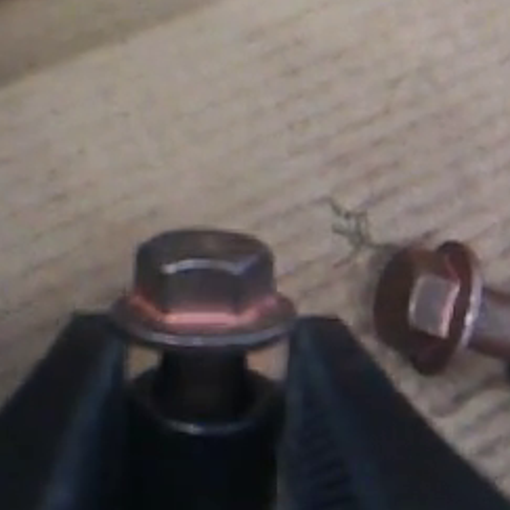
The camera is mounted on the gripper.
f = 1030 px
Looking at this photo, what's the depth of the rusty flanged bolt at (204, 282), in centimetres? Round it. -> ~11 centimetres
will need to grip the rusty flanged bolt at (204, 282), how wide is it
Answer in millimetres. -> ~16 millimetres
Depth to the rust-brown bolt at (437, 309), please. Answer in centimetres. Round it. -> ~15 centimetres
